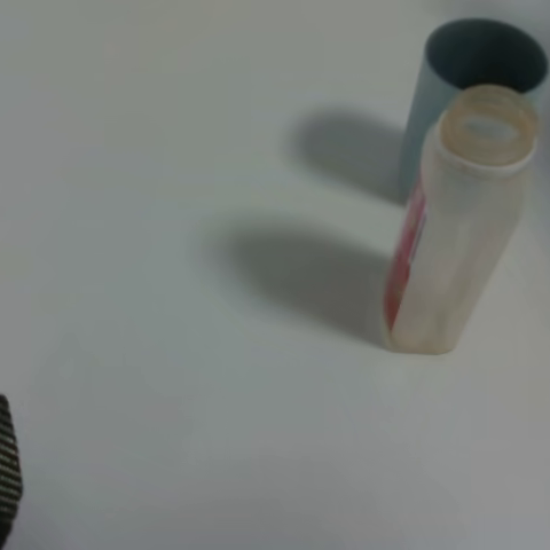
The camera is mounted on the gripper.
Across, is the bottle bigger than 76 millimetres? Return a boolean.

False

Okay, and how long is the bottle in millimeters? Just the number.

146

